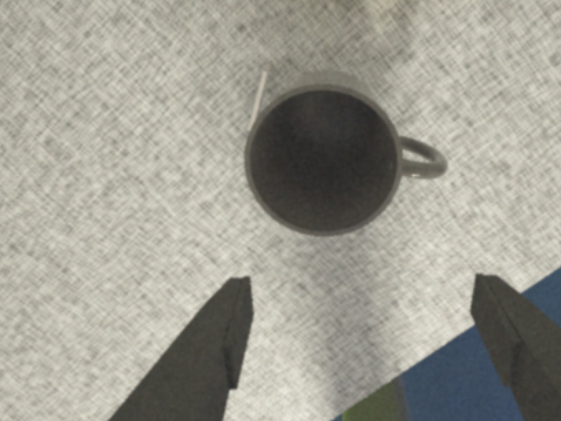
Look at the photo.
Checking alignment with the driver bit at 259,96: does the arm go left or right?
Left

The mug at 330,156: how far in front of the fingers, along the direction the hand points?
19.7 centimetres

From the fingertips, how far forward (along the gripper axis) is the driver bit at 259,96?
20.2 centimetres

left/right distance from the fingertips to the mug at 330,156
Left 0.8 centimetres

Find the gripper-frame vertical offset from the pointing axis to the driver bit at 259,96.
Up 1.5 centimetres

